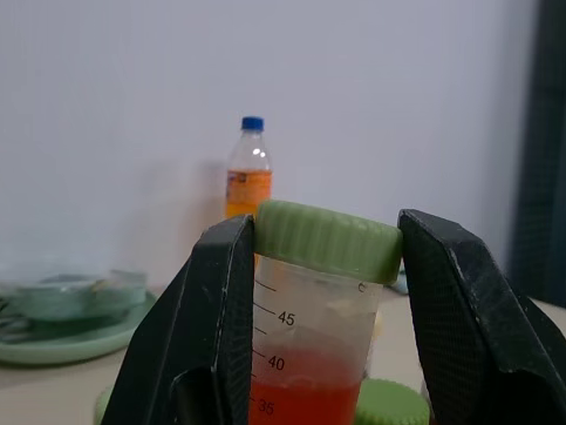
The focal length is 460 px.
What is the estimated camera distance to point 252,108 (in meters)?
0.713

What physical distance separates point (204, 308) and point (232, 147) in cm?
64.7

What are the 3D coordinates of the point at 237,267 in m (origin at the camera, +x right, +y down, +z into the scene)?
(-0.008, 0.010, 0.087)

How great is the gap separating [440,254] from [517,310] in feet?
0.051

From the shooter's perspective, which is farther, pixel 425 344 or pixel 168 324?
pixel 425 344

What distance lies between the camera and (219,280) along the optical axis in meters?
0.073

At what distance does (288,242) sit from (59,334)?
1.445 ft

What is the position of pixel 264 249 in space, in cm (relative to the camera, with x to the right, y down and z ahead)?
(-0.4, 0.8, 10.6)

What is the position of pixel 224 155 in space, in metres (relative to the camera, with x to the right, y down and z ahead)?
(-0.088, -0.086, 0.696)

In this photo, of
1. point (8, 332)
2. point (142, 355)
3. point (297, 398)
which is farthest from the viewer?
point (8, 332)

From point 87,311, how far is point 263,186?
0.887ft

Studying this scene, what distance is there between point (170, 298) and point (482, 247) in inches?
2.06

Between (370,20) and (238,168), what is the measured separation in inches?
16.58

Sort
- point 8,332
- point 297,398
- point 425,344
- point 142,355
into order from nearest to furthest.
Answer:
point 142,355 → point 425,344 → point 297,398 → point 8,332

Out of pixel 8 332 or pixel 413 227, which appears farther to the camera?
pixel 8 332

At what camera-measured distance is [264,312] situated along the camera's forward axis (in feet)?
0.353

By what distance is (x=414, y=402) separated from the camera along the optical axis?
0.179m

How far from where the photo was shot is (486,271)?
73 mm

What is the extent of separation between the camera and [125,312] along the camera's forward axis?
50.0 cm

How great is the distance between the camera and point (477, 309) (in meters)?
0.066

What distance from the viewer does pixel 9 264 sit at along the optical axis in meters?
0.543

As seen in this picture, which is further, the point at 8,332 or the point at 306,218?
the point at 8,332

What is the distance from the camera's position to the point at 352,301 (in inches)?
4.11
